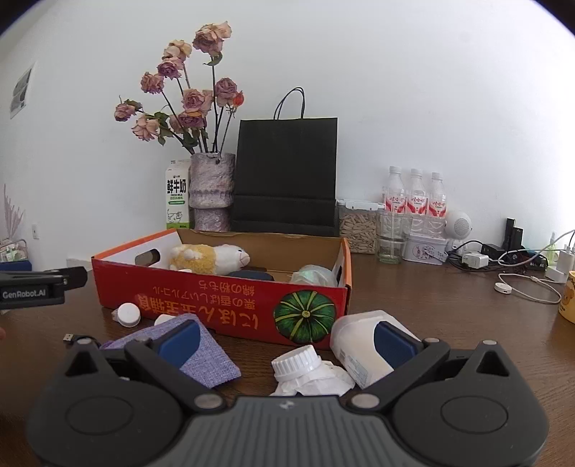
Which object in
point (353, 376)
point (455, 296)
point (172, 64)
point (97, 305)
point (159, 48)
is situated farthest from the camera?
point (159, 48)

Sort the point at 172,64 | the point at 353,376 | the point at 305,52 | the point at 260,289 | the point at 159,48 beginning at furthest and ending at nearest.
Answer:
the point at 159,48 → the point at 305,52 → the point at 172,64 → the point at 260,289 → the point at 353,376

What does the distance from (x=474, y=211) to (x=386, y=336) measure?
29.75 inches

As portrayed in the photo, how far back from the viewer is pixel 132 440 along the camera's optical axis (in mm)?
37

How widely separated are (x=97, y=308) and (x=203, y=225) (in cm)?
43.0

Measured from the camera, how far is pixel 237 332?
0.273 metres

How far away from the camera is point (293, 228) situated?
64.8cm

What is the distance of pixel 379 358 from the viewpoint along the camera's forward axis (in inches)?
7.41

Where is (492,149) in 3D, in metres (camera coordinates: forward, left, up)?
(0.581, -0.619, 0.335)

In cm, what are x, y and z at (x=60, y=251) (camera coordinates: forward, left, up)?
(100.8, 117.9, 4.3)

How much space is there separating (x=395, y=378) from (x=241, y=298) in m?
0.207

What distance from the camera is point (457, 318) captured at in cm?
32.0

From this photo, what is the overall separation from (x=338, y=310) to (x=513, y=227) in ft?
2.449

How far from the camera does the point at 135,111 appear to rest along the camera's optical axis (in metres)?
0.582

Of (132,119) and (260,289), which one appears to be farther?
(132,119)

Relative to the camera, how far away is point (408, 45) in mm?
549

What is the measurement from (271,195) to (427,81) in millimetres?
581

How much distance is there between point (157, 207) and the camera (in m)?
0.831

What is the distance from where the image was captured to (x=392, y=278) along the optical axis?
1.574 feet

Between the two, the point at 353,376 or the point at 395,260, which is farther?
the point at 395,260

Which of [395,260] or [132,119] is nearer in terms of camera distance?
[395,260]

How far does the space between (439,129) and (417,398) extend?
79.5cm

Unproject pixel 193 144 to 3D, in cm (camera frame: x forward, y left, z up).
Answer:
(63.6, 25.3, 30.8)
